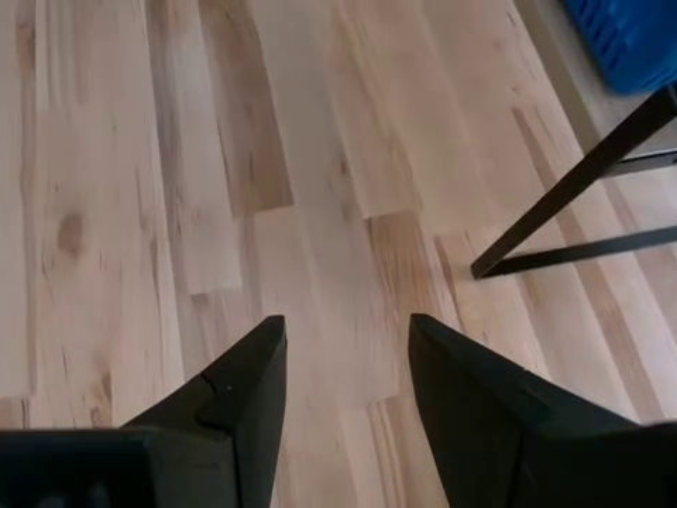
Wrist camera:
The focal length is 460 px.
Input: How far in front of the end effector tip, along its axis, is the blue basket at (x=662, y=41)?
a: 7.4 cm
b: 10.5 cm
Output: a
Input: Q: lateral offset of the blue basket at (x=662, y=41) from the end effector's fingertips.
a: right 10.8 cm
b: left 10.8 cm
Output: a
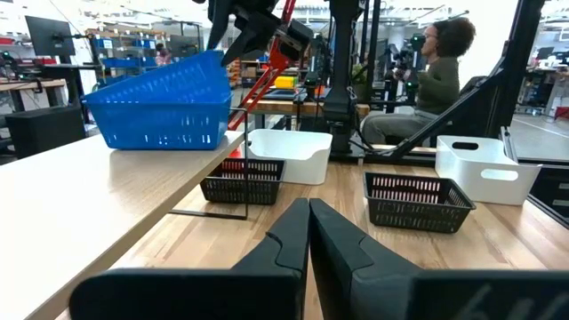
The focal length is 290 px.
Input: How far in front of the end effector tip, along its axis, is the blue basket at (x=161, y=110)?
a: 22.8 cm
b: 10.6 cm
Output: a
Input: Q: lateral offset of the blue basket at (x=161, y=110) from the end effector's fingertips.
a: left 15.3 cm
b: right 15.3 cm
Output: a
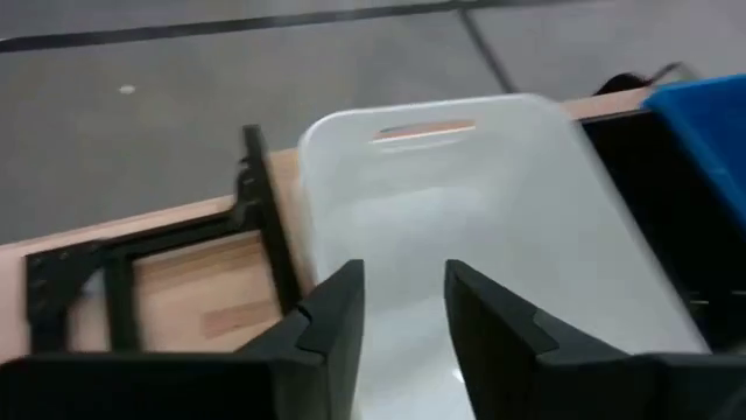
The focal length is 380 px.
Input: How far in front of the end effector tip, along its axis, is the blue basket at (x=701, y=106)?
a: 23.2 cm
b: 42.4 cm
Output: a
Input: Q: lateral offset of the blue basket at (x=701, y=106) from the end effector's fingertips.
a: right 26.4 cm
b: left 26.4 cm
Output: a
